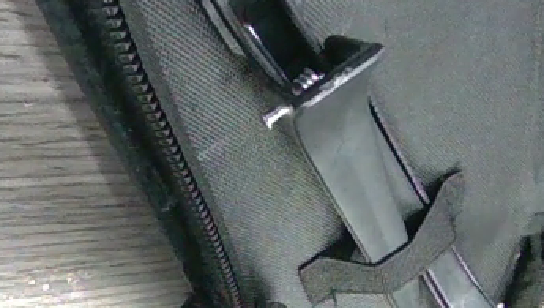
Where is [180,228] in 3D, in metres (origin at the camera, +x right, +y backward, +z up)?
(-0.017, -0.125, -0.014)

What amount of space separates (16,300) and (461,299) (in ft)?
0.346

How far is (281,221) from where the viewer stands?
13.7 cm

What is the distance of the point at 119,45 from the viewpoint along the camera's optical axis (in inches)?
3.92

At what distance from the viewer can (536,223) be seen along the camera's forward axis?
0.615 ft

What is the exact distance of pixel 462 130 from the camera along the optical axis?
5.86 inches

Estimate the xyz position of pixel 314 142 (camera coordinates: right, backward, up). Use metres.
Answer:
(0.007, -0.118, 0.002)

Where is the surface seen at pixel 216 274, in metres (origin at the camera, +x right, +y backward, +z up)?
(-0.011, -0.133, -0.024)

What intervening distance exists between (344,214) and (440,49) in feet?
0.117

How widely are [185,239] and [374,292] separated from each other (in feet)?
0.163

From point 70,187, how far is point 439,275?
93 millimetres

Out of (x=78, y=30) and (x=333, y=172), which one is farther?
(x=333, y=172)

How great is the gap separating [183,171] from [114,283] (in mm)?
31

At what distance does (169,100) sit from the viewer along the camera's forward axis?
110 mm

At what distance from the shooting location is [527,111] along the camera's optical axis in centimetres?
15.6

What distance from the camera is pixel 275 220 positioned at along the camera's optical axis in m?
0.136

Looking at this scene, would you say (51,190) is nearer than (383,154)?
Yes

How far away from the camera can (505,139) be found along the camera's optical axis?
0.159m

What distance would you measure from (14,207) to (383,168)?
0.220ft

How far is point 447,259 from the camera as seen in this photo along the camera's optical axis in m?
0.162
